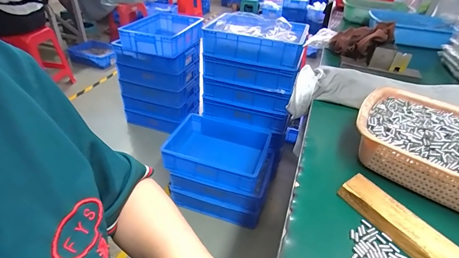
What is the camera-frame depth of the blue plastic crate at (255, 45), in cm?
120.7
